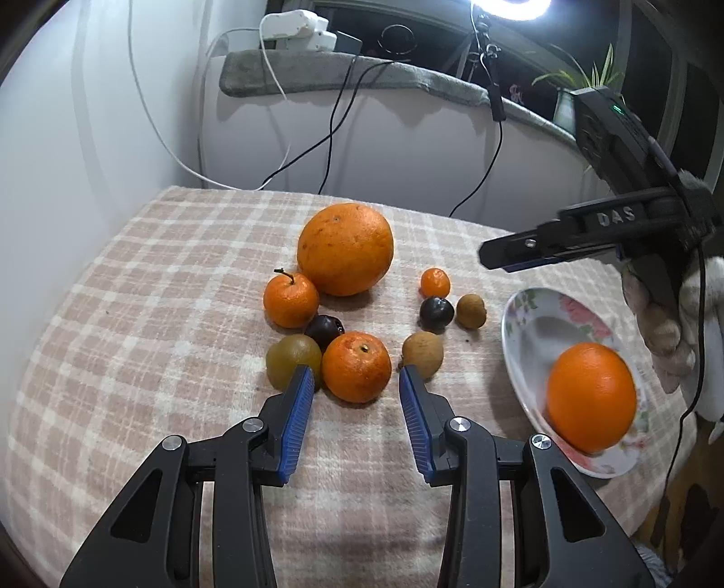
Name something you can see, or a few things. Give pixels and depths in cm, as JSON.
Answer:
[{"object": "stem", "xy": [291, 277], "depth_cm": 17.2}, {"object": "flowered plate", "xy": [521, 317], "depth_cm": 19.2}, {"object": "checked cloth", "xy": [136, 317], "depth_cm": 15.9}]

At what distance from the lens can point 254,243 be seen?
0.24 metres

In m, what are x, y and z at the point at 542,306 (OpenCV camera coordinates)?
(0.166, 0.006, 0.208)

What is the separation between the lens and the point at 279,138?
0.40 metres

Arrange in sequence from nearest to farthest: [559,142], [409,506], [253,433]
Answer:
[253,433]
[409,506]
[559,142]

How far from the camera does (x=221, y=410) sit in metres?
0.13

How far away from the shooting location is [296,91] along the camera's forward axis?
334 millimetres

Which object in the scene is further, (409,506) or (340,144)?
(340,144)

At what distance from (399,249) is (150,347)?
233mm

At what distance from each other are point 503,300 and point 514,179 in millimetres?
350

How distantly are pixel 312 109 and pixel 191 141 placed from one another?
214 millimetres

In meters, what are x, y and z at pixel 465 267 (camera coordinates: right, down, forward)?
(0.113, -0.034, 0.270)

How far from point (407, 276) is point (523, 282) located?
148 millimetres

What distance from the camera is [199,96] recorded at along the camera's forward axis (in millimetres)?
312

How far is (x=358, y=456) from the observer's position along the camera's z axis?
129 millimetres

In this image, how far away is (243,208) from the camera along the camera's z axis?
0.28 m

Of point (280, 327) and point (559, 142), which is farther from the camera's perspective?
point (559, 142)

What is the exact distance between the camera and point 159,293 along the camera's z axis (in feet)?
0.59
